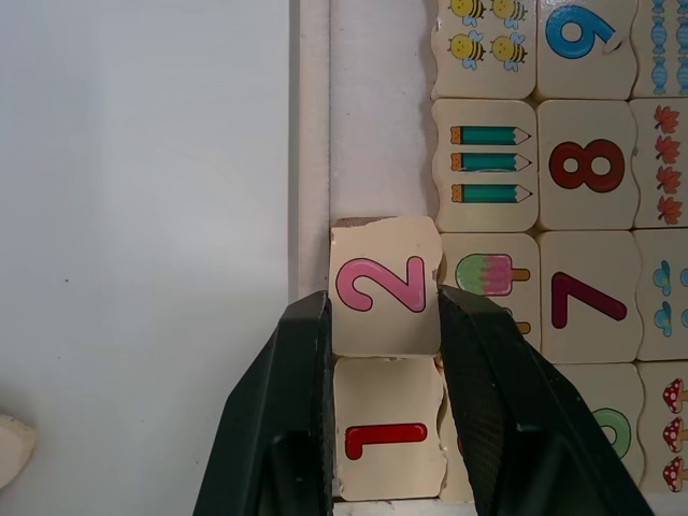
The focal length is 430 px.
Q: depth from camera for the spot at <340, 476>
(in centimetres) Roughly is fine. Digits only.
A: 11
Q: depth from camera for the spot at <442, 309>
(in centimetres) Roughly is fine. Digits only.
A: 9
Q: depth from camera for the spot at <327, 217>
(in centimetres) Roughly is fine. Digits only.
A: 11
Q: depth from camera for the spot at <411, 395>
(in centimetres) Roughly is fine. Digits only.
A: 11
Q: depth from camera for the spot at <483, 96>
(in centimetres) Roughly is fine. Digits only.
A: 11
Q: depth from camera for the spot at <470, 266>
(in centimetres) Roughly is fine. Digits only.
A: 11
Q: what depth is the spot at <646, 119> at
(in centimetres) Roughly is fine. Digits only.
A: 12
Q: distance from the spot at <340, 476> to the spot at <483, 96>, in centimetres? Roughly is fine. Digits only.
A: 11
